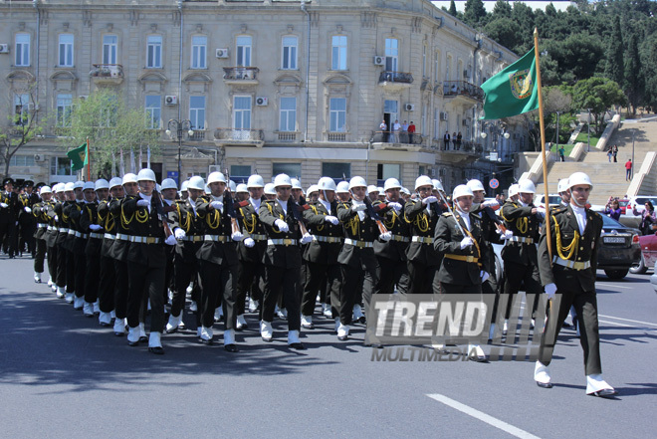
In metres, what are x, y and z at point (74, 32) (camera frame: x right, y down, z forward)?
(-15.31, -11.27, 44.81)

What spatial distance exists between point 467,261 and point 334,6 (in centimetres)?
3692

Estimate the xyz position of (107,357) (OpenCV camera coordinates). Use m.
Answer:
(-2.60, 1.62, 8.73)

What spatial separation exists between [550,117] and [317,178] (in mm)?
34497

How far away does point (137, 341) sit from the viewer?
953 centimetres

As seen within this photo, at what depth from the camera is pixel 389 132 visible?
44.1 m

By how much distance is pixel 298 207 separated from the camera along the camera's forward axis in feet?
33.3

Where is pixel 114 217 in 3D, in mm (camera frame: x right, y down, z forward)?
(-2766, -26, 9641)

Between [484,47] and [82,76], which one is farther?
[484,47]

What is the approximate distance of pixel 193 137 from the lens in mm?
44594

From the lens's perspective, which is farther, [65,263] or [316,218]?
[65,263]

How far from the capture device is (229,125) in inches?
1756

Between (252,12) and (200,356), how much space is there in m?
37.6

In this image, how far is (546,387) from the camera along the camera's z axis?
739 centimetres

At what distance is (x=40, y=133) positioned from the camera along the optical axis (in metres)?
44.8

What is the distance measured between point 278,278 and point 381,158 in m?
35.0

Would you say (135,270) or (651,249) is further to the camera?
(651,249)

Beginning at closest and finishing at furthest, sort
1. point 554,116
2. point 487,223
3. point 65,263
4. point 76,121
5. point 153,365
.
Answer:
point 153,365, point 487,223, point 65,263, point 76,121, point 554,116

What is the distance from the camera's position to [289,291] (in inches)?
378

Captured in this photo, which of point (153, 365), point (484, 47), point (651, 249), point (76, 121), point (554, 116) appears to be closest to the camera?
point (153, 365)

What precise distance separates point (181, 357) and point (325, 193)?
3.50 m

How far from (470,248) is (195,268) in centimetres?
422

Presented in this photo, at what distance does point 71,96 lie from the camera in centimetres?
4525
